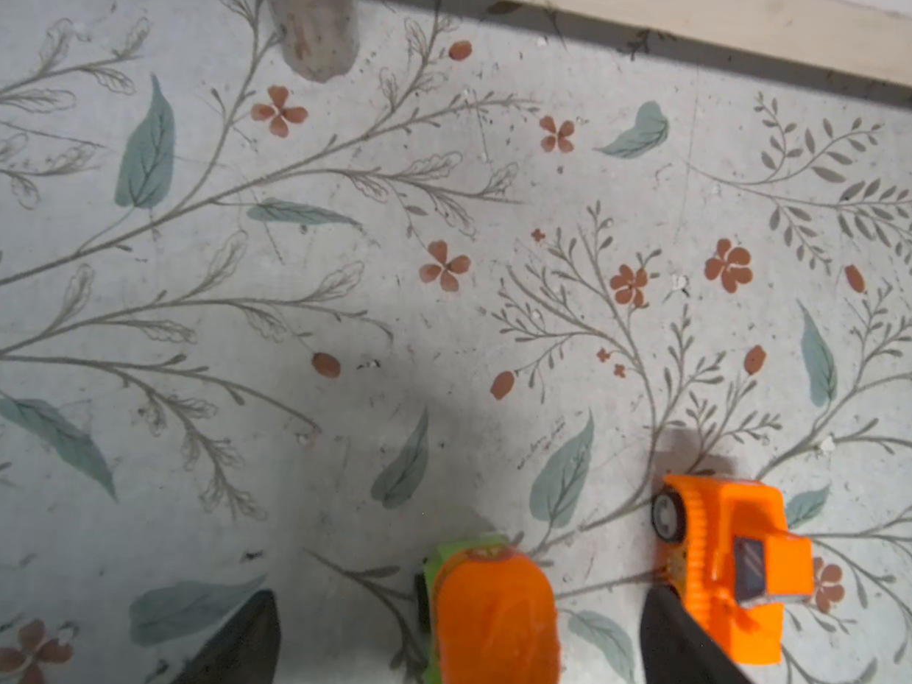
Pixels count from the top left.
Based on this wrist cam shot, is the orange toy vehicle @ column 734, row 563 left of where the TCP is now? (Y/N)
N
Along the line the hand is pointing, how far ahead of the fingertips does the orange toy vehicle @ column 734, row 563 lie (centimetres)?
2.4 cm
